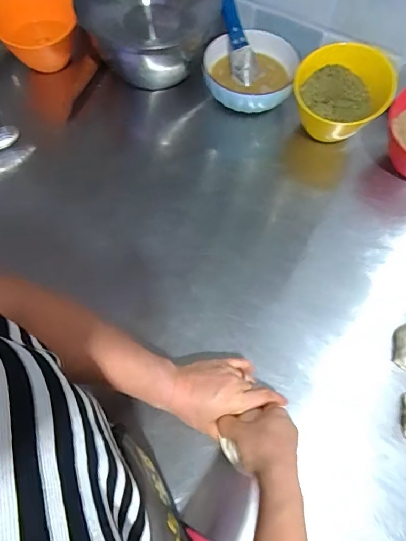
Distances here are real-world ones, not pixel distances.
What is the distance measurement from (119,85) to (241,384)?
2.187ft

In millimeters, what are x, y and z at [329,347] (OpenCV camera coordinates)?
(185, 112, 607)

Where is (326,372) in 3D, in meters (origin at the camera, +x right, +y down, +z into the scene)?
(0.176, 0.144, 0.592)

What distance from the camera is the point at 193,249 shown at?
26.16 inches

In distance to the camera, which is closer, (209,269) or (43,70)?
(209,269)

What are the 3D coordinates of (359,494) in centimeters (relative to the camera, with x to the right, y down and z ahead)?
(20.0, 28.4, 53.9)

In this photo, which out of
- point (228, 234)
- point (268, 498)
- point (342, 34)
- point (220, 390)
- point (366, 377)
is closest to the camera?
point (268, 498)

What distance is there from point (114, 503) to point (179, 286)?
39.3 centimetres

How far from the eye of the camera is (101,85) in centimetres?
84.0

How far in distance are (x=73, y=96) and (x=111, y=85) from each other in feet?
0.289

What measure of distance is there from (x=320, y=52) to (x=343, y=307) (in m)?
0.457

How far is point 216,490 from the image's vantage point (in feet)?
2.190

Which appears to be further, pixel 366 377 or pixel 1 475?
pixel 366 377

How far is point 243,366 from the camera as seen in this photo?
0.537 meters

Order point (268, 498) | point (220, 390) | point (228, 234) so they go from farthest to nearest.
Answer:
point (228, 234) → point (220, 390) → point (268, 498)

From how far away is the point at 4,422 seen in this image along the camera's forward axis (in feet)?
0.689

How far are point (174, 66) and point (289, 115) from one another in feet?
0.804

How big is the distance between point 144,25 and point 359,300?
65.9cm

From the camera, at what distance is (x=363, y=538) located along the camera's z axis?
20.40 inches

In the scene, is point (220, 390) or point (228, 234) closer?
point (220, 390)

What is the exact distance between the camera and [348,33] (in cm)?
74.6

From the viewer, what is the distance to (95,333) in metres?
0.425

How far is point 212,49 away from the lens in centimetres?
76.8
